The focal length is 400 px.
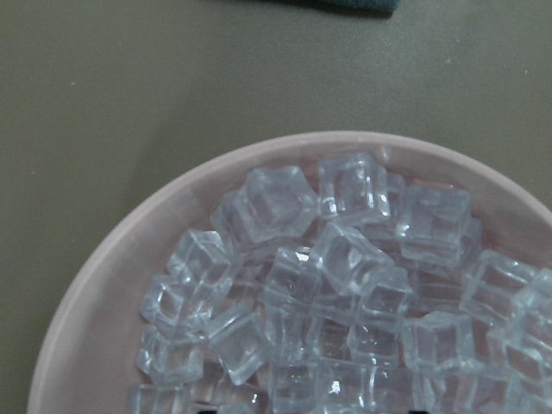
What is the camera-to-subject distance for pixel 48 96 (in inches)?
8.63

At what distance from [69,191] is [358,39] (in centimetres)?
18.3

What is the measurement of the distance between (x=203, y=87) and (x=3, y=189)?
0.124 metres

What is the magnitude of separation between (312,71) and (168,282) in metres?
0.140

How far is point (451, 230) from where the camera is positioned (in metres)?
0.151

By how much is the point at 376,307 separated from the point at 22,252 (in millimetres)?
190

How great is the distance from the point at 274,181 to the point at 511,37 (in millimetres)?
185

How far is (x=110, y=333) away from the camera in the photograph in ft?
0.498

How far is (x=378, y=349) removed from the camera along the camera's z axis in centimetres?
17.0

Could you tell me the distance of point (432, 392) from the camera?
6.53 inches

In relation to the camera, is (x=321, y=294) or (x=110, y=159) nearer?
(x=321, y=294)

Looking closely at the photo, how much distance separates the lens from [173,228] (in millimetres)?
149

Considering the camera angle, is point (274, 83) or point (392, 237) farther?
point (274, 83)

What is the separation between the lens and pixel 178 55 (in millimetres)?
222

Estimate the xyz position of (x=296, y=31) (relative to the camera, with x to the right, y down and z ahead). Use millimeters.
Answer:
(11, -98, 225)

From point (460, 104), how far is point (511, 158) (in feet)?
0.143

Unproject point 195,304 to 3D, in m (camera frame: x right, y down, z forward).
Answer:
(-0.034, 0.042, 0.167)

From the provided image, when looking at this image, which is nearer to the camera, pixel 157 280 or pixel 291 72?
pixel 157 280

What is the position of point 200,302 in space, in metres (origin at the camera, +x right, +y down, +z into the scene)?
(-0.032, 0.040, 0.167)

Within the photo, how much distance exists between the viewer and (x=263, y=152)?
0.127 metres

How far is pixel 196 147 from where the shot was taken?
223 millimetres

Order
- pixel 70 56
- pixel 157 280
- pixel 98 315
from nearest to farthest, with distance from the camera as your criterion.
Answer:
pixel 98 315 → pixel 157 280 → pixel 70 56

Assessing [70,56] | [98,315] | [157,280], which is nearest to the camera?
[98,315]
